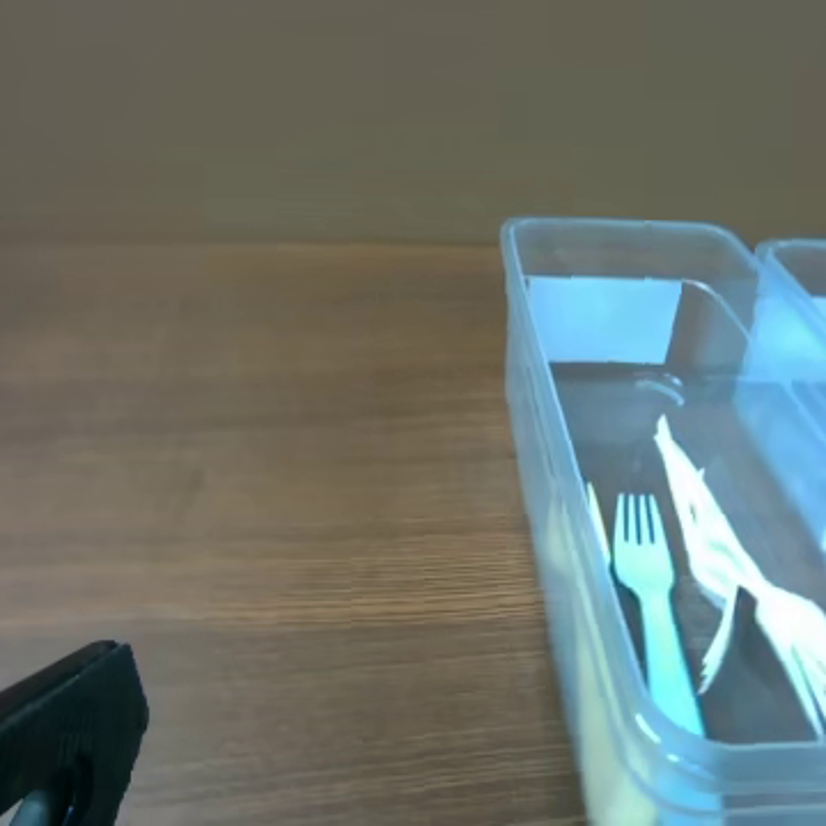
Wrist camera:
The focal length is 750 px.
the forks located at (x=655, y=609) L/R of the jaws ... right
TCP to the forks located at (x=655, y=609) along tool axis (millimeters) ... 178
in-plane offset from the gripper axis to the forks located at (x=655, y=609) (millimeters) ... right 67, down 142
